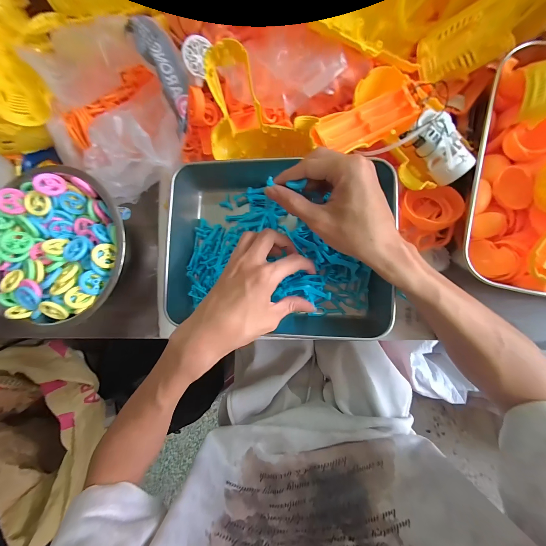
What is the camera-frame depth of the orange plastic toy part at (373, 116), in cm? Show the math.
Edges: (315, 144), (418, 104)
Actual span across the line of sight ≈ 11.4 cm
Apparent span = √((418 - 315)² + (144 - 104)²) = 110 px
Focal length ≈ 240 px
Distance from the camera = focal length × actual span / apparent span = 240 × 11.4 / 110 = 24.9 cm
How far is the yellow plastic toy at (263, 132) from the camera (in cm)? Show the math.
Edges: (229, 38), (229, 160)
Actual span across the line of sight ≈ 13.2 cm
Apparent span = 160 - 38 = 122 px
Distance from the camera = focal length × actual span / apparent span = 240 × 13.2 / 122 = 26.0 cm
